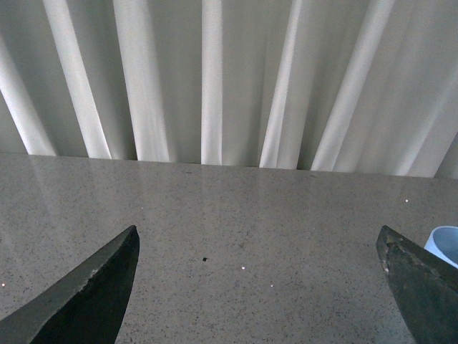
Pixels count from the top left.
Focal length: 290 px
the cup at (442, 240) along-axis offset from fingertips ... 8 inches.
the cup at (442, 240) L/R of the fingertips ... Right.
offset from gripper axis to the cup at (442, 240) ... Right 10 inches, down 7 inches.
